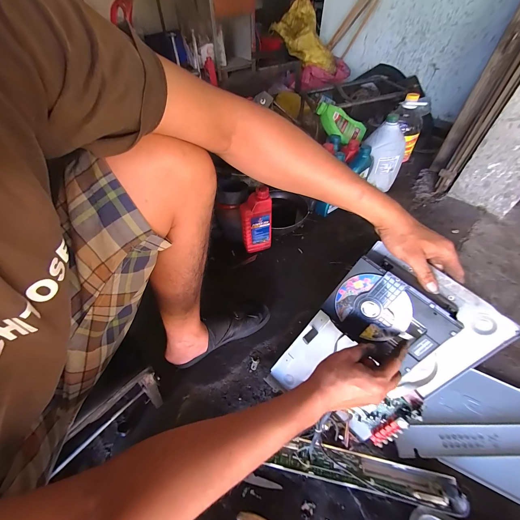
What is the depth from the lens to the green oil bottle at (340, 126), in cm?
104.9
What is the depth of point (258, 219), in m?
0.82
